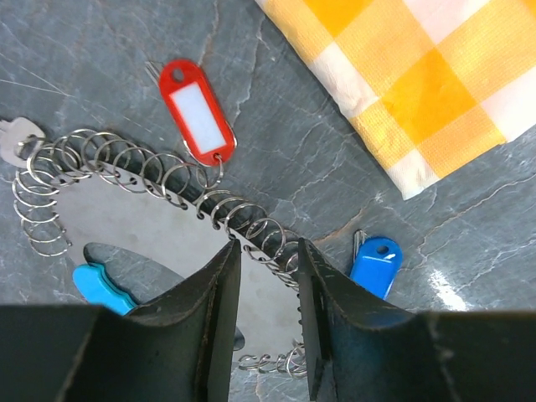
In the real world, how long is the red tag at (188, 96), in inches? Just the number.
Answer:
1.8
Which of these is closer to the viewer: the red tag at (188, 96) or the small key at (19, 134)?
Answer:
red tag
